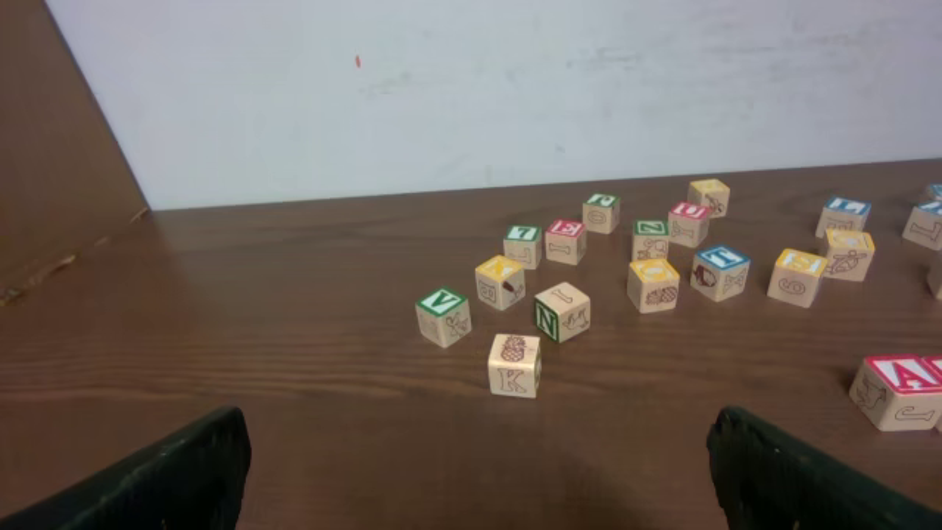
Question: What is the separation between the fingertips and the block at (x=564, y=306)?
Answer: It measures 256mm.

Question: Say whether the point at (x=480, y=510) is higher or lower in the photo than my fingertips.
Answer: The point at (x=480, y=510) is lower in the photo.

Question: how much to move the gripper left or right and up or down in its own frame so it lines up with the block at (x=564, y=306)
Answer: Move 65mm to the right and 106mm down.

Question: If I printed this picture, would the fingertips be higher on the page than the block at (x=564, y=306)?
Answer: No.

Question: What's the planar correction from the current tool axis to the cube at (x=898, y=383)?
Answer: You'd move 231mm to the right and 99mm down.

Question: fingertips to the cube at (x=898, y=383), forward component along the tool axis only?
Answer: Around 133mm forward.

